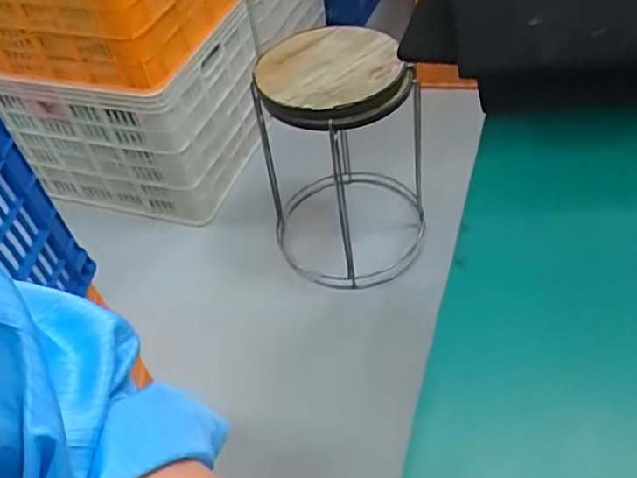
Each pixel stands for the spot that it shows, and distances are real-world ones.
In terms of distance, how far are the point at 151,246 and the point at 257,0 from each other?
0.703m

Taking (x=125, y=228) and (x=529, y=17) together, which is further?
(x=125, y=228)

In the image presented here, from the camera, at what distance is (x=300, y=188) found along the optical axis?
4.949 feet

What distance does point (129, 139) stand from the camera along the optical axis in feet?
4.318

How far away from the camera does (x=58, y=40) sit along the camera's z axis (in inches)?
47.15

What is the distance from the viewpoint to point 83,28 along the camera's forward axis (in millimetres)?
1141

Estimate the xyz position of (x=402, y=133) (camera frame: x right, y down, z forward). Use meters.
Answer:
(0.185, -0.233, 1.295)

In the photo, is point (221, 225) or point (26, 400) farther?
point (221, 225)

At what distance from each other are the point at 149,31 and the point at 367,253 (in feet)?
2.276

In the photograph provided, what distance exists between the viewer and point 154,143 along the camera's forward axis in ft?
4.272

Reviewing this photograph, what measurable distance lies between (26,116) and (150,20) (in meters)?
0.463

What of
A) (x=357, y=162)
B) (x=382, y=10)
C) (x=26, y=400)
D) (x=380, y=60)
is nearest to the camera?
(x=26, y=400)

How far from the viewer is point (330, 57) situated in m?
1.116

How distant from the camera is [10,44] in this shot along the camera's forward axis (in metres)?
1.272

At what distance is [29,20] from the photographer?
1.192 m

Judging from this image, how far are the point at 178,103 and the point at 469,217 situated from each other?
3.086 feet

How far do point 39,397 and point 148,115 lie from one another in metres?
1.096

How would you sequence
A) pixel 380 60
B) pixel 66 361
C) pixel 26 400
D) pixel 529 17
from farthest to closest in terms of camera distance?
pixel 380 60 → pixel 529 17 → pixel 66 361 → pixel 26 400

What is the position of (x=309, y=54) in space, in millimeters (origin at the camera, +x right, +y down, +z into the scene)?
(-18, -352, 1118)

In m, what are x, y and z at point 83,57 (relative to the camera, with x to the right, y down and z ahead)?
(-0.479, -0.370, 1.194)

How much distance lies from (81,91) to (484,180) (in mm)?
1035

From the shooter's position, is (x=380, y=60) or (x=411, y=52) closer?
(x=411, y=52)

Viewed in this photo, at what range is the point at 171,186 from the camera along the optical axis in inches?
54.89
